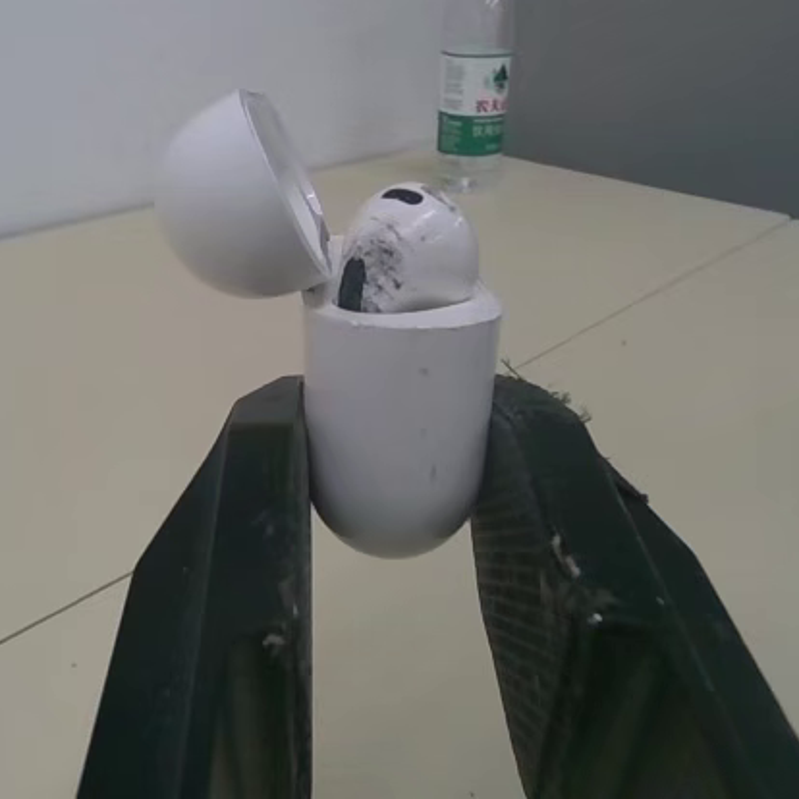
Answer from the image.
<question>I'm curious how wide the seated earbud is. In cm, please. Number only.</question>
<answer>1.4</answer>
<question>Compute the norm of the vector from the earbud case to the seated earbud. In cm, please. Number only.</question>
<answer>1.7</answer>
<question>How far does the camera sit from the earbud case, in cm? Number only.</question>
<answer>7.5</answer>
